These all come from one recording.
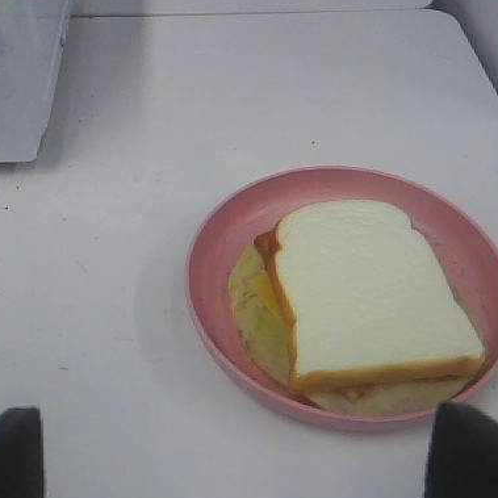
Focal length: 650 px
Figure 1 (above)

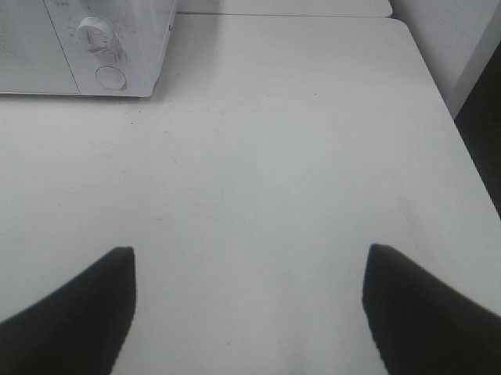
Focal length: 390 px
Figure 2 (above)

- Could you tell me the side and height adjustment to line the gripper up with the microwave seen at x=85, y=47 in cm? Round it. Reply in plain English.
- I'd say 18cm to the left and 5cm up.
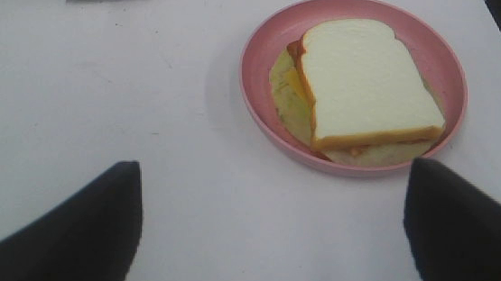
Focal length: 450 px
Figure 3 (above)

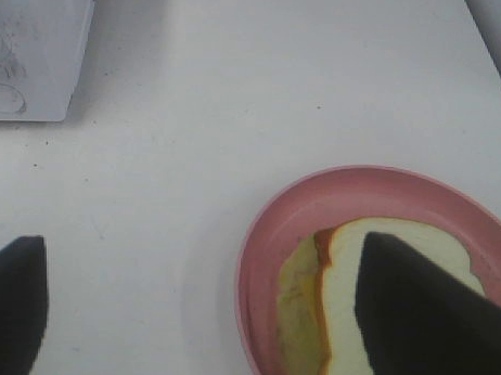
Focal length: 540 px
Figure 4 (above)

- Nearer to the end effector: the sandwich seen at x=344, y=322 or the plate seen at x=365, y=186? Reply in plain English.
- That would be the sandwich.
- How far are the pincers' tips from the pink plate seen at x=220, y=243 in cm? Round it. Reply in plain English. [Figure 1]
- It measures 34cm.
